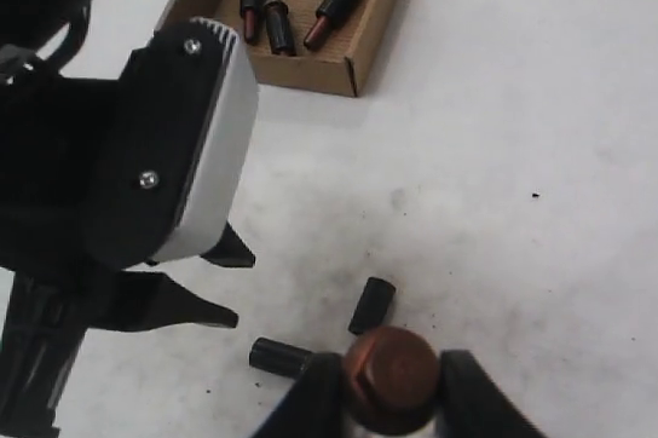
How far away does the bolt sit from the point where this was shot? 10.5 centimetres
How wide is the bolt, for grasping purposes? 1.7 centimetres
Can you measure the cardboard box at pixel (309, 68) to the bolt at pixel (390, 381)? 33.6 centimetres
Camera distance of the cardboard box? 40.7 centimetres
